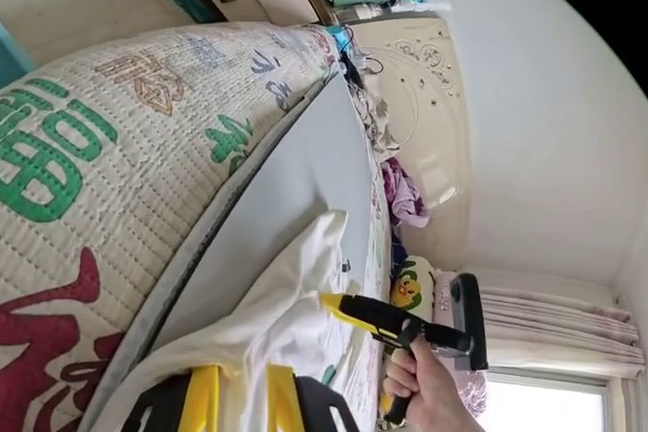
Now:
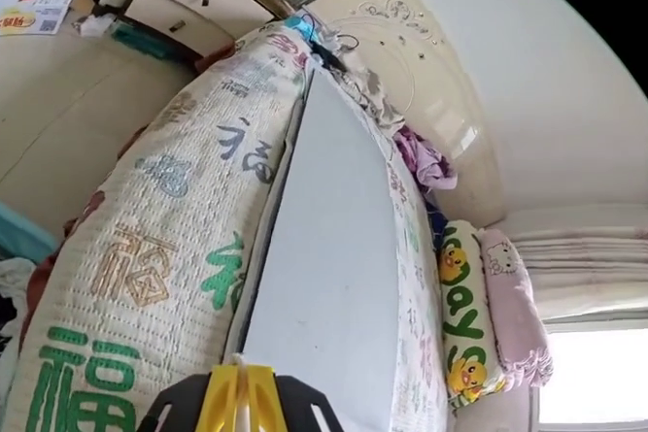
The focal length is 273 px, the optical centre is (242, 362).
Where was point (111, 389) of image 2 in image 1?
[65, 148]
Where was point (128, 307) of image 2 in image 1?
[128, 95]
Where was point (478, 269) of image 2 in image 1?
[429, 303]
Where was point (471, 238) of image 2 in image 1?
[428, 275]
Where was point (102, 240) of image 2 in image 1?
[125, 49]
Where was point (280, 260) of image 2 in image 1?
[284, 161]
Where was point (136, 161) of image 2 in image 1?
[177, 30]
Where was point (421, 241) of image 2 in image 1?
[383, 260]
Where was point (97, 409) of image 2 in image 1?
[34, 157]
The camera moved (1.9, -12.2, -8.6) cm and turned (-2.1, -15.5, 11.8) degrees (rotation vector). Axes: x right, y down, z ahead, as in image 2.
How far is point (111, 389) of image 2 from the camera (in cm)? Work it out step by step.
Same point in image 1: (65, 148)
Lens distortion: too large to triangulate
Depth ≈ 20.6 cm
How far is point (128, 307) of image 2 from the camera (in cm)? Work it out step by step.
Same point in image 1: (128, 95)
Lens distortion: too large to triangulate
Depth ≈ 22.2 cm
